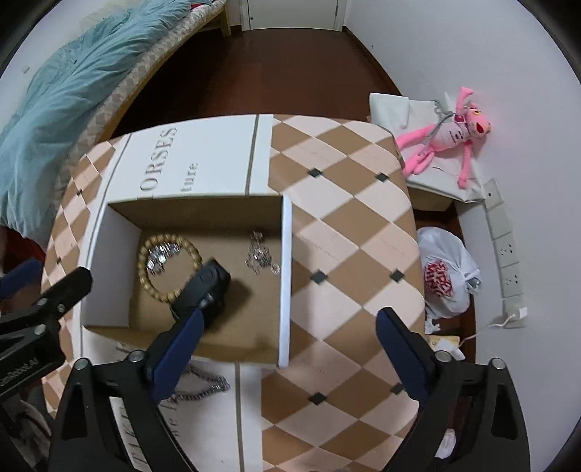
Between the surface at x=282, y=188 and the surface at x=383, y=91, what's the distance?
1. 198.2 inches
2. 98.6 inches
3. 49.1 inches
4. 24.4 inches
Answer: 3. 49.1 inches
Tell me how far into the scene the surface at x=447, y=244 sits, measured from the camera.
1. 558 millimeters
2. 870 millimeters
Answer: 1. 558 millimeters
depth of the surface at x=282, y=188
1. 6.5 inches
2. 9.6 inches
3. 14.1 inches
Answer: 2. 9.6 inches
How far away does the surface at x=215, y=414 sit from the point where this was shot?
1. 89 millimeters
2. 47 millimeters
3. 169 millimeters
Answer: 3. 169 millimeters
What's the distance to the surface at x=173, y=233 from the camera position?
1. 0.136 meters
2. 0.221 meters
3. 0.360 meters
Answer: 2. 0.221 meters
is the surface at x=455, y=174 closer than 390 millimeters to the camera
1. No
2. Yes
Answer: 1. No
